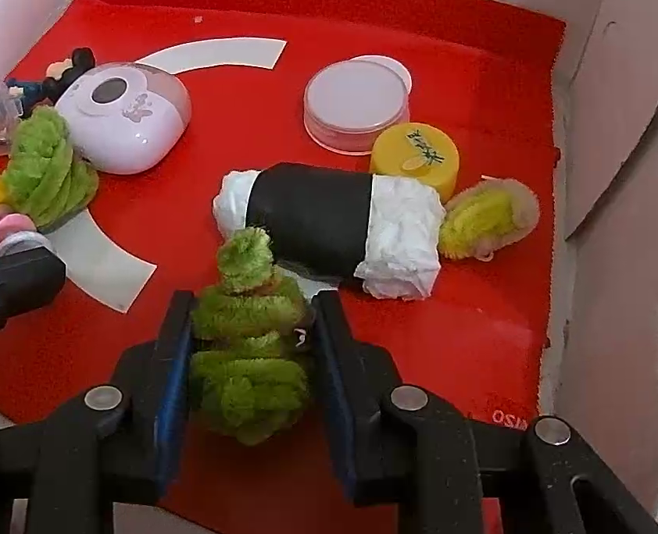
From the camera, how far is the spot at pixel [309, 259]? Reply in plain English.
13.4 centimetres, roughly.
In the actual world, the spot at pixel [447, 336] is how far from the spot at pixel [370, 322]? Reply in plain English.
~2.3 centimetres
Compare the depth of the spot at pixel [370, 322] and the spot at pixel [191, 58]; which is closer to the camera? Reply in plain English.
The spot at pixel [370, 322] is closer to the camera.
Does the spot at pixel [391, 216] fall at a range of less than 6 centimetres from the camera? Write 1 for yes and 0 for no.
0
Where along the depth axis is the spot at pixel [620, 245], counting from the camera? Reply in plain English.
That's 12.0 centimetres.
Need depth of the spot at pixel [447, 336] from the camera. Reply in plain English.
Maybe 13.4 centimetres.
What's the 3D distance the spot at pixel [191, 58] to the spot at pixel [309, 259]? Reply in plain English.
roughly 11.9 centimetres
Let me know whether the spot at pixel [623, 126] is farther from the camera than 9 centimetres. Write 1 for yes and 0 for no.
1
